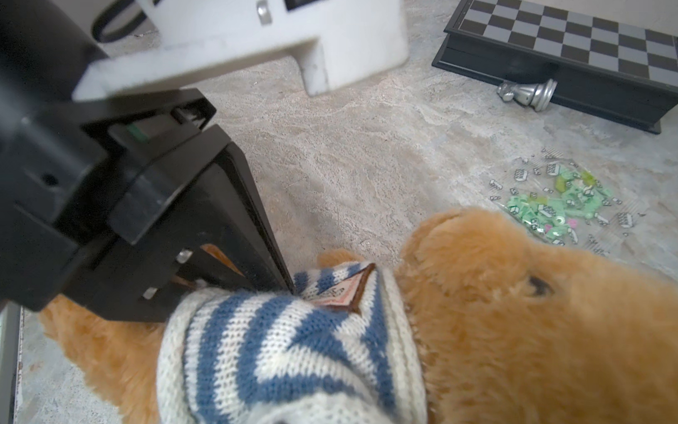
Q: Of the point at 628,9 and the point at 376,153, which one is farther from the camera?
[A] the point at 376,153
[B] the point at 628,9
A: B
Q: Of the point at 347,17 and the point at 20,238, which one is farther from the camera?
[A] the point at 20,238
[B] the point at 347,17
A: B
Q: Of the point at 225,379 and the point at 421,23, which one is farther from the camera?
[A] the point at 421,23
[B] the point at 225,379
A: A
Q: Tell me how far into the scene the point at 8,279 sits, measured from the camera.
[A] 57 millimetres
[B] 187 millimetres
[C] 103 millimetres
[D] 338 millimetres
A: A
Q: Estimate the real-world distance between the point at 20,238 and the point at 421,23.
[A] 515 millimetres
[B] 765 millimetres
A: A
